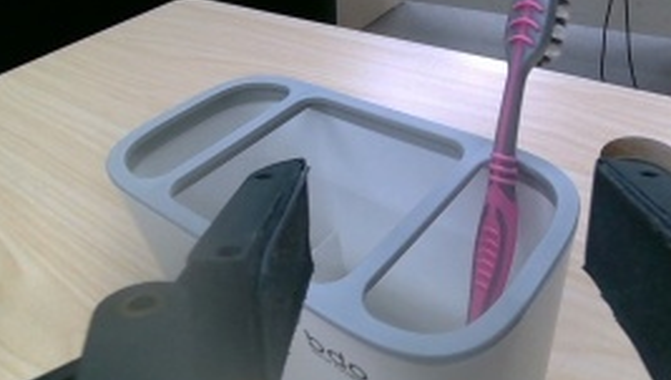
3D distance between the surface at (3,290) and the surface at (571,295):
0.300 meters
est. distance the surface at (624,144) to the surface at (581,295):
0.137 meters
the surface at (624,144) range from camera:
0.337 meters
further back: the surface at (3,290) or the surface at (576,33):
the surface at (576,33)
